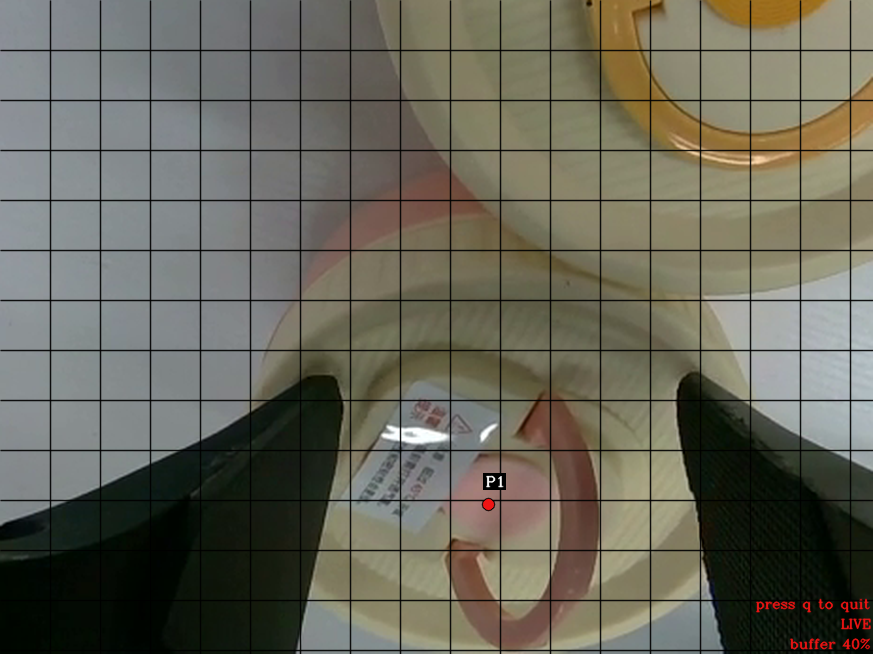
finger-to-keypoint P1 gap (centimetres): 2.8
